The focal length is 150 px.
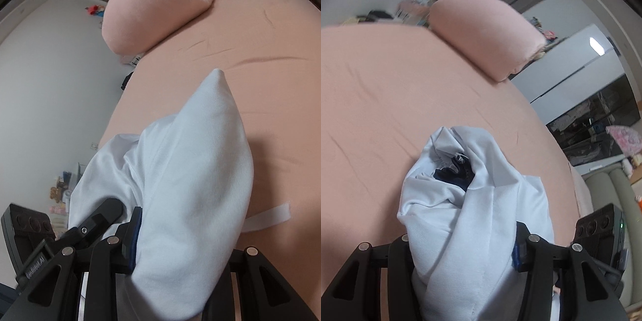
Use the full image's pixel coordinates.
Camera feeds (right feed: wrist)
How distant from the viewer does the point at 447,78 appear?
0.41 m

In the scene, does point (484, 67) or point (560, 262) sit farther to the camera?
point (484, 67)

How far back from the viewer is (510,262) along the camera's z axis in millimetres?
78

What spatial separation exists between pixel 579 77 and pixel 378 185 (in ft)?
7.09

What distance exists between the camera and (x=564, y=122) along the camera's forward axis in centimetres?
187.7

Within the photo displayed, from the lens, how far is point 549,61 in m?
1.43

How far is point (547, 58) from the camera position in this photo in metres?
1.41

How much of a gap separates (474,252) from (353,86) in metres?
0.30

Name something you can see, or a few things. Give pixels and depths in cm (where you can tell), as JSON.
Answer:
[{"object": "grey-green sofa", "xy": [619, 198]}, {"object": "dark glass cabinet", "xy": [596, 123]}, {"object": "pale blue garment", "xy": [472, 222]}, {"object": "pink bed sheet", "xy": [348, 123], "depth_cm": 15.1}, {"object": "white wardrobe", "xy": [570, 62], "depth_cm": 133.8}, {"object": "pink pillow", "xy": [484, 40], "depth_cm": 51.1}]

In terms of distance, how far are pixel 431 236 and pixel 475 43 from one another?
0.73m

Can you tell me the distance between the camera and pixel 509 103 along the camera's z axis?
2.348 ft

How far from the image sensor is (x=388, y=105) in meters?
0.22

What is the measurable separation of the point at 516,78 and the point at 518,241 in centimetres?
193.9

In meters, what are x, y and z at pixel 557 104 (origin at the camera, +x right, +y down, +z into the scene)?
(1.012, -0.733, 1.734)

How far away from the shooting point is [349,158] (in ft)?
0.46

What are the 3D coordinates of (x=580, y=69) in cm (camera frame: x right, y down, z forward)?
(125.7, -113.9, 135.1)
